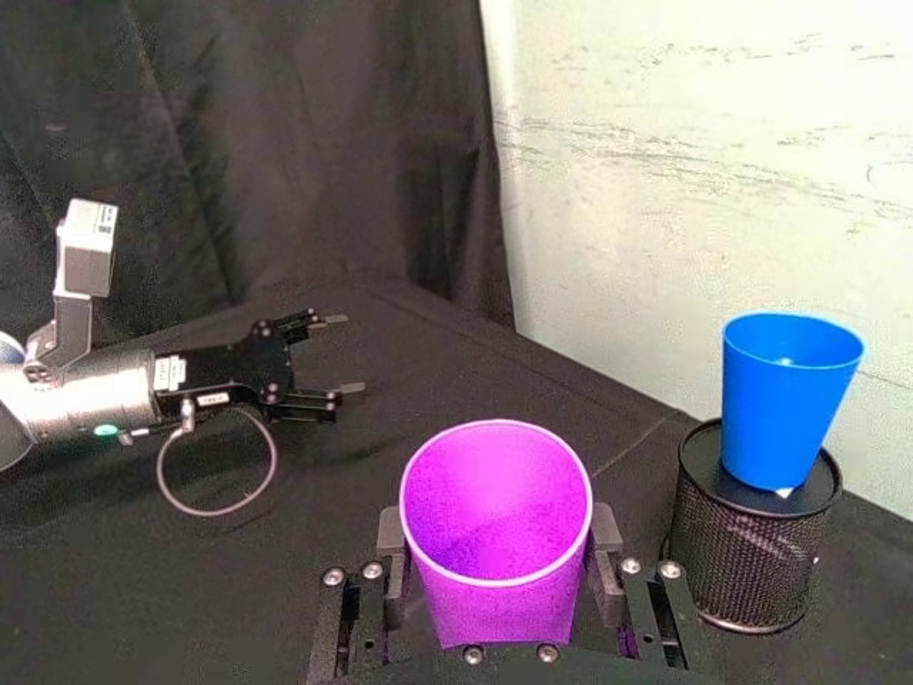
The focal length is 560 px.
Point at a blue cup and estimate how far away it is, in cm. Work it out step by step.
Position in the image: (772, 434)
Opposite edges: (791, 487), (794, 315)
Apparent size = √((794 - 791)² + (487 - 315)²) = 172 px
Real size ≈ 9.4 cm
Depth = focal length · real size / apparent size = 560 · 9.4 / 172 = 30.6 cm
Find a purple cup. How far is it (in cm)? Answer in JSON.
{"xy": [495, 495], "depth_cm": 17.2}
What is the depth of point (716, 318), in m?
0.768
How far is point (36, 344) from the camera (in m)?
0.355
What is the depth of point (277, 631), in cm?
35.8
